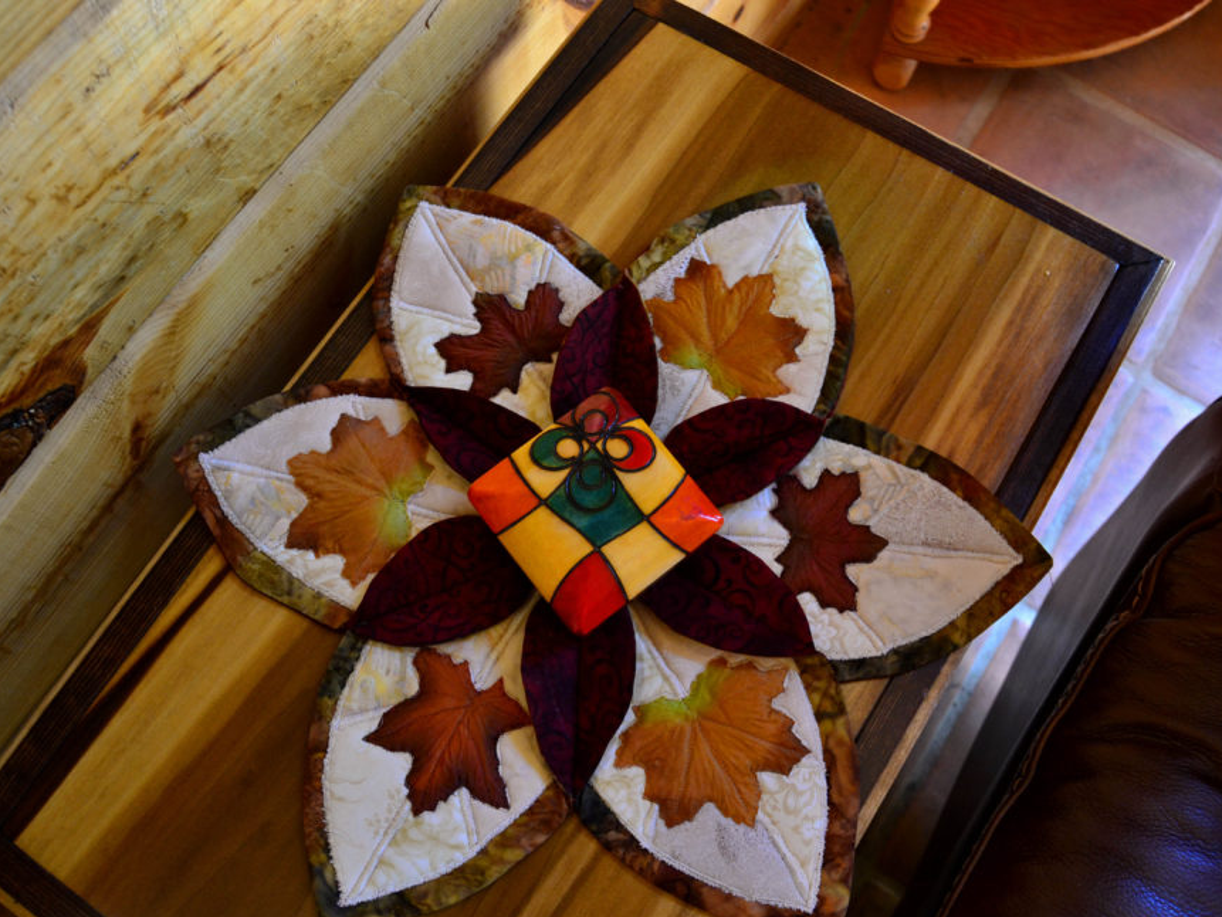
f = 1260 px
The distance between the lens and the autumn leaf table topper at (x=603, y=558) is 64.8 centimetres.
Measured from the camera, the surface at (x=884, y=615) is 70.3 centimetres away.
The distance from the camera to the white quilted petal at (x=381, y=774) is 66.6 centimetres.
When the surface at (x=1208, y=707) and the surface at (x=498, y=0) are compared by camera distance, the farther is the surface at (x=498, y=0).
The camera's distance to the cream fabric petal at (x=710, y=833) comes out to 66.1 centimetres.
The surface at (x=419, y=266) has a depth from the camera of 74.7 centimetres.
